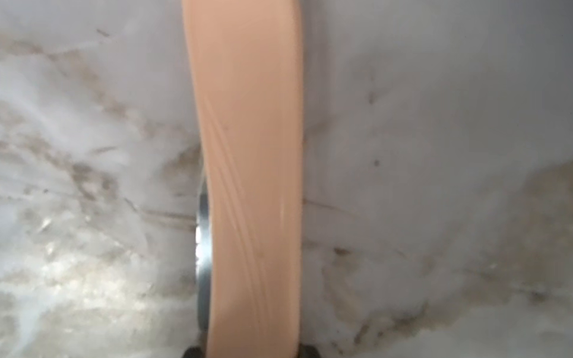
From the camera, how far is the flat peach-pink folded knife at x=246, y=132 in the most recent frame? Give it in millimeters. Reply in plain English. Somewhere near 78 mm.
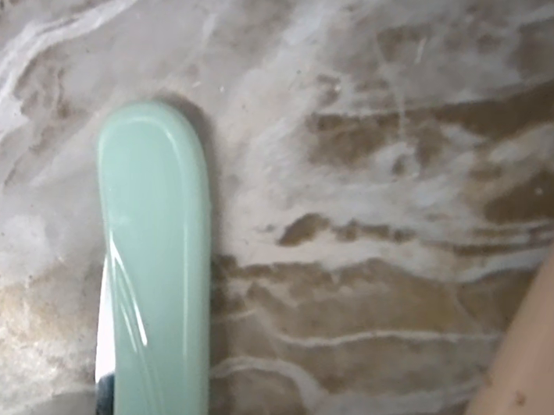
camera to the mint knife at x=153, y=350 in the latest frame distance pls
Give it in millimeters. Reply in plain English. It's roughly 101 mm from the lens.
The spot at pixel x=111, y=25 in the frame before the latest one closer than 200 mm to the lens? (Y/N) Y.
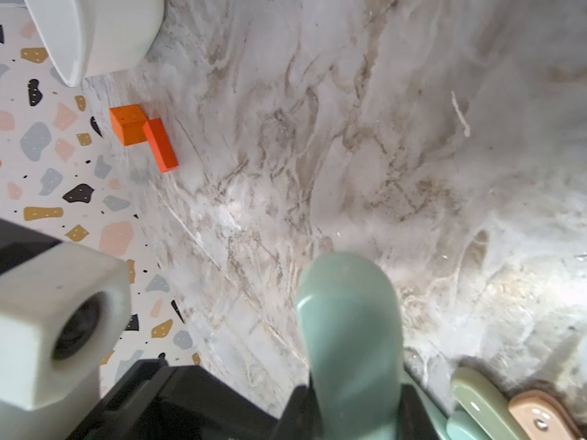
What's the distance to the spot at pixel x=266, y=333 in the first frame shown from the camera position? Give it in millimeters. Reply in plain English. It's 88 mm away.
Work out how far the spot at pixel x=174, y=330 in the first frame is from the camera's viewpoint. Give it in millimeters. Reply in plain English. 98 mm.
